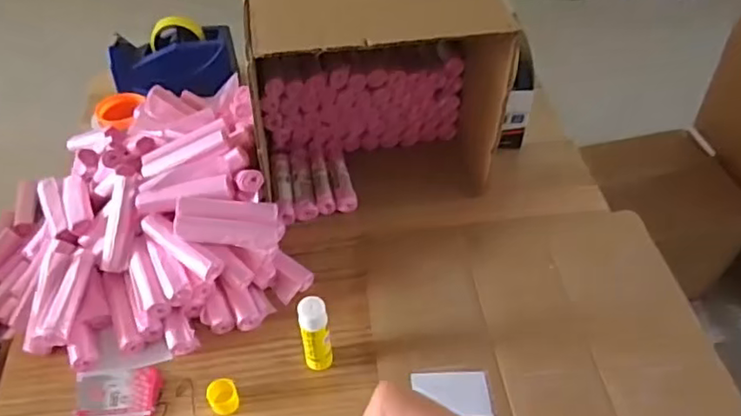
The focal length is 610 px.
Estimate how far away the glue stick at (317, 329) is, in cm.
64.4
